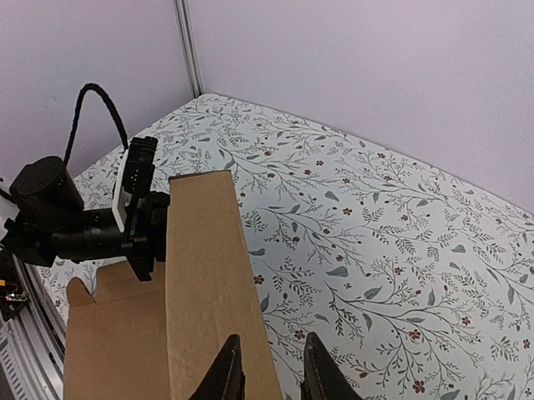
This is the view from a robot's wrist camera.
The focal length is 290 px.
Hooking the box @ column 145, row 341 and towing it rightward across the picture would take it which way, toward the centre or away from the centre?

toward the centre

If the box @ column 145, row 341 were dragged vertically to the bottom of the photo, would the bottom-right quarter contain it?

no

